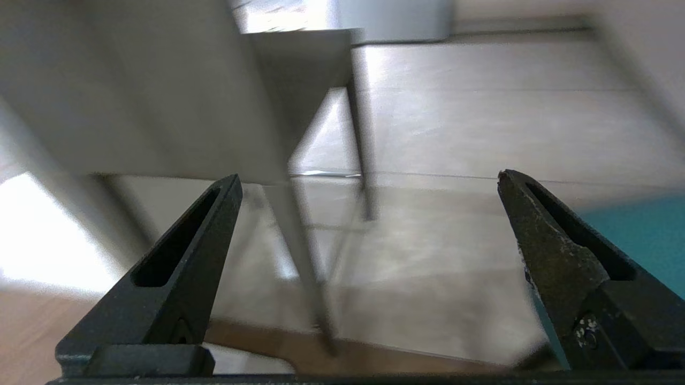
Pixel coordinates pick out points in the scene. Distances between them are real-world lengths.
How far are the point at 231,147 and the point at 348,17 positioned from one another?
1796mm

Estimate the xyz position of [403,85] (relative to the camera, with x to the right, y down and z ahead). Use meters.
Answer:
(0.282, -0.514, 1.637)

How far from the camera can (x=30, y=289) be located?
1.004 m

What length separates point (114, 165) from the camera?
44.2 cm

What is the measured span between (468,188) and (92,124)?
990 millimetres

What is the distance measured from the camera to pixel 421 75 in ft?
5.529

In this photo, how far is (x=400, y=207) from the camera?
107.6cm

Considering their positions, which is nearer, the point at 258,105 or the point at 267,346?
the point at 258,105

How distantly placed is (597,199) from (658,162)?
0.908 ft

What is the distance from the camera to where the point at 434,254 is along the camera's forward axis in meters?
0.939

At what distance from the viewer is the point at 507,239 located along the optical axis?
95.0 centimetres

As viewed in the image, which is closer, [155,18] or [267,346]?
[155,18]

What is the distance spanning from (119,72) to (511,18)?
2.010 metres

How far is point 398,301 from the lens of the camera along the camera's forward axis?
85.2cm

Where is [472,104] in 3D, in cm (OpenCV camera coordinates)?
(54.3, -37.9, 145.5)

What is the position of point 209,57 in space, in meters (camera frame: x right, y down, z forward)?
(-0.116, -0.118, 0.296)

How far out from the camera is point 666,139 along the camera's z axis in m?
1.152

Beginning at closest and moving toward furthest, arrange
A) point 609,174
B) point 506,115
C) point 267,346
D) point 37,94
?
point 37,94 → point 267,346 → point 609,174 → point 506,115

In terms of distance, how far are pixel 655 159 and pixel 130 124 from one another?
1435 mm

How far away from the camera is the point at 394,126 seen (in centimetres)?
139.8

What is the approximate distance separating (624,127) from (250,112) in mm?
1426

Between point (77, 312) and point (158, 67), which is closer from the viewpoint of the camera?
point (158, 67)

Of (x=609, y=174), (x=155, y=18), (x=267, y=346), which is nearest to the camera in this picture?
(x=155, y=18)
